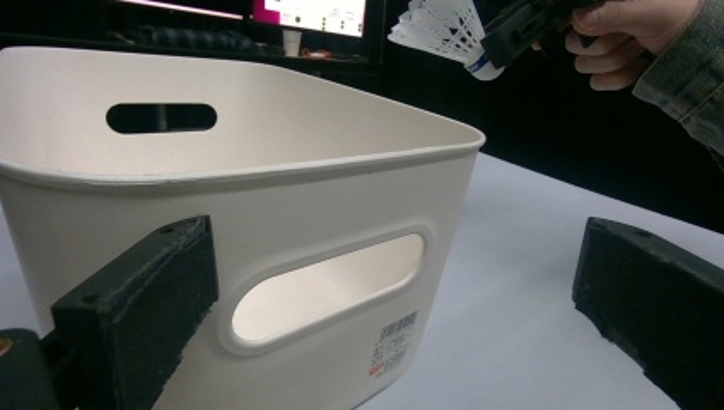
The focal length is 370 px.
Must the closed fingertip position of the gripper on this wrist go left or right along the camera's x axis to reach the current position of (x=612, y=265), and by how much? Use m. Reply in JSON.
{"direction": "right", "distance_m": 0.041}

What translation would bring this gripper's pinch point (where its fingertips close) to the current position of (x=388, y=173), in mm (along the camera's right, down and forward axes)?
(0, -19, 24)

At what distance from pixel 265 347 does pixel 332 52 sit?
45.04 inches

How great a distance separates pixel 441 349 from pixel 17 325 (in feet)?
0.89

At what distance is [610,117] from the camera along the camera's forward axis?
70.8 centimetres

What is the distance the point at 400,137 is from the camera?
0.758ft

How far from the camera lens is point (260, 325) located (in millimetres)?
248

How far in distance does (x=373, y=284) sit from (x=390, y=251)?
3.2 cm

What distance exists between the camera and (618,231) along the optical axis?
0.241 ft

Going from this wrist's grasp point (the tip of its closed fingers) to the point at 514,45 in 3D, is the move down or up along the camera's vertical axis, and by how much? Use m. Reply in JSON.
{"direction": "up", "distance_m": 0.117}

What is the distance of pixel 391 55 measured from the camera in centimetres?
119.8

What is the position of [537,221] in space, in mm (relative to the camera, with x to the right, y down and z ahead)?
(220, 20, 466)

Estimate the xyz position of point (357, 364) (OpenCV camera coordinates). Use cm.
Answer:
(-0.2, 8.0, 18.5)

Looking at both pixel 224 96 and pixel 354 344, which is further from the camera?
pixel 224 96

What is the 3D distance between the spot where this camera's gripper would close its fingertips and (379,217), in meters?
0.03

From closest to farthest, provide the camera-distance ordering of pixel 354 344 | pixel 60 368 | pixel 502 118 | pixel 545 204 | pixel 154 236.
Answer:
pixel 60 368
pixel 154 236
pixel 354 344
pixel 545 204
pixel 502 118

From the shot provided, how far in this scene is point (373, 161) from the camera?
127mm

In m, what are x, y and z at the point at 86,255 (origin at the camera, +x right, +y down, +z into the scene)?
(-0.069, 0.013, 0.092)

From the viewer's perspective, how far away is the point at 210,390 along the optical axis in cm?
12.8

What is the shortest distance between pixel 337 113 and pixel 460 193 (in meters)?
0.13

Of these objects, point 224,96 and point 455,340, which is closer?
point 455,340

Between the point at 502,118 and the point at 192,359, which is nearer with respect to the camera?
the point at 192,359

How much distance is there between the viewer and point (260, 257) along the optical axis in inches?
4.60

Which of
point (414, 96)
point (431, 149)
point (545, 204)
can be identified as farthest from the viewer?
point (414, 96)

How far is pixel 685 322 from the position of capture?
0.06 meters

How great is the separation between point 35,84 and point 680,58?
44.7 cm

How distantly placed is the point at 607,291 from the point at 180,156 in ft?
1.09
